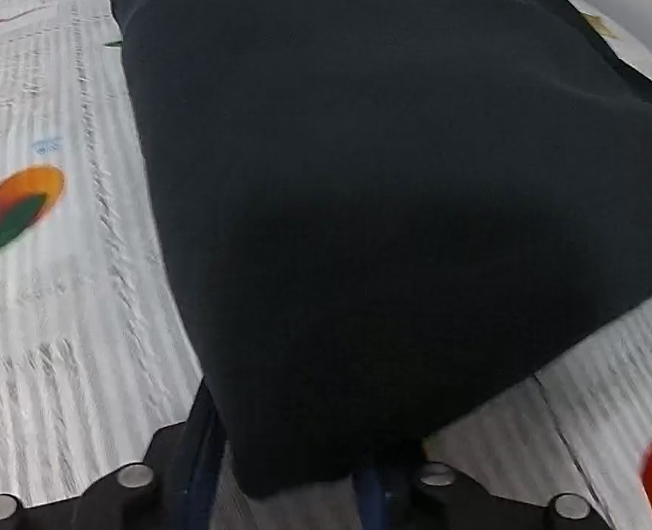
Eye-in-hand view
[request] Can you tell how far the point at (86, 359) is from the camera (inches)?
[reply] 5.5
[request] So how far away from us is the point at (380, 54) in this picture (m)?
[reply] 0.153
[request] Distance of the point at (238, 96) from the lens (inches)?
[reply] 5.4
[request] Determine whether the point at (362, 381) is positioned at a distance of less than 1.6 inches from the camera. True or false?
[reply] False.
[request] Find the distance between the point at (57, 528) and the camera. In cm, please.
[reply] 6.2
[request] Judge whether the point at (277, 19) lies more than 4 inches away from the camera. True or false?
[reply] True.
